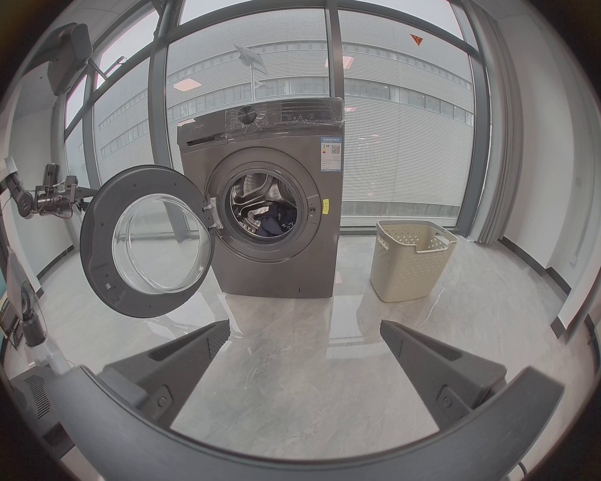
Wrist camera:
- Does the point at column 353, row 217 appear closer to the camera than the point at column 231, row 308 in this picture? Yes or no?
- no
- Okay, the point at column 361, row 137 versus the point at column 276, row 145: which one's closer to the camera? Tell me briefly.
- Should be the point at column 276, row 145.
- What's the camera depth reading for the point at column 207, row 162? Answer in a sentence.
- It's about 49.7 cm away.
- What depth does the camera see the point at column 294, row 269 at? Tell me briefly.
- Estimated at 69.7 cm.
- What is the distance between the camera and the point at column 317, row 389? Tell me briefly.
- Roughly 42.4 cm.
